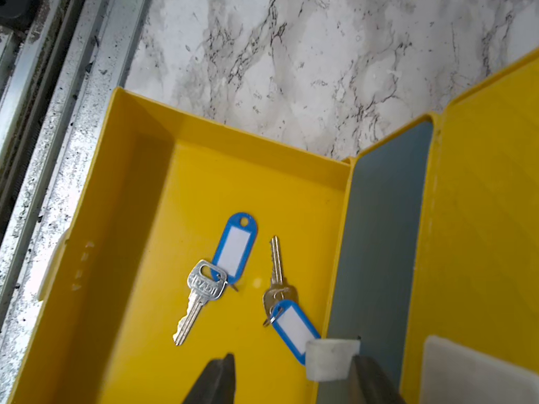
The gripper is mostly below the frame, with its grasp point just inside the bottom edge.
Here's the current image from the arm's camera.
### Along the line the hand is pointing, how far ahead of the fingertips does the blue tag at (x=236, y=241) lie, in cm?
14.3

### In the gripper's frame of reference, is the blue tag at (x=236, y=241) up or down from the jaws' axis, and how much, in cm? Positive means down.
5.9

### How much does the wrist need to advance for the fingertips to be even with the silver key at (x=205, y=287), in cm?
12.2

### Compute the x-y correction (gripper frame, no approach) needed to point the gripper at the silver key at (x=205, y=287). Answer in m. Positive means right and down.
(-0.055, 0.079)

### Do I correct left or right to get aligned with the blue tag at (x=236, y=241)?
left

